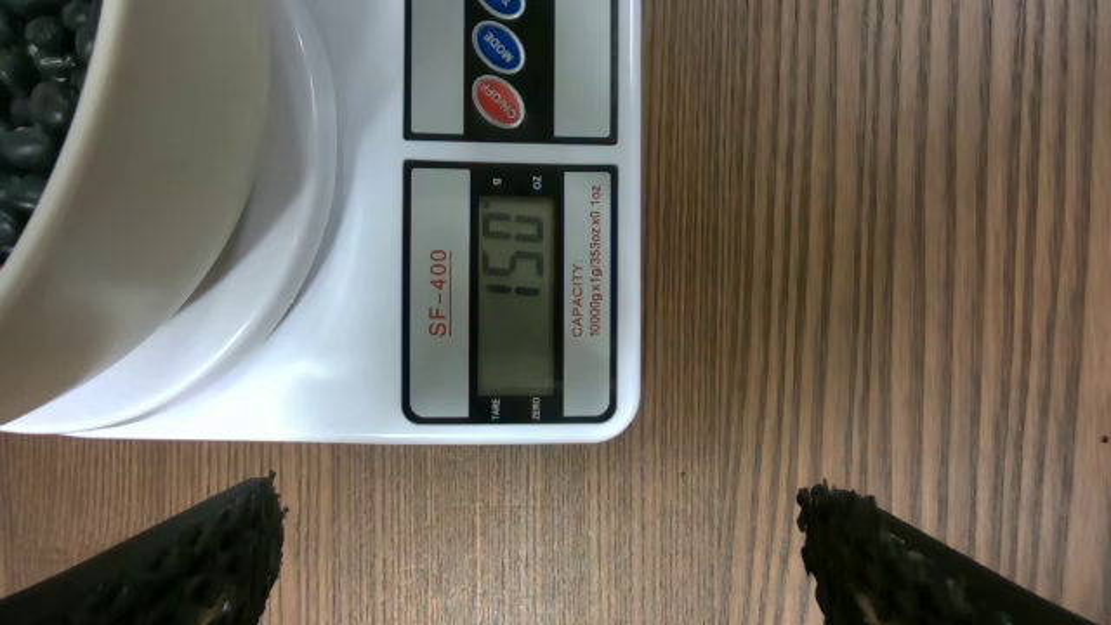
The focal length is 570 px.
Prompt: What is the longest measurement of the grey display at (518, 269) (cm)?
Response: Roughly 5.1 cm.

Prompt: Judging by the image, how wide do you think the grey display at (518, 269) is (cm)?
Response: Around 1.9 cm, I'd say.

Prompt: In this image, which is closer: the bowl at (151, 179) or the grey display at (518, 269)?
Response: The bowl is nearer.

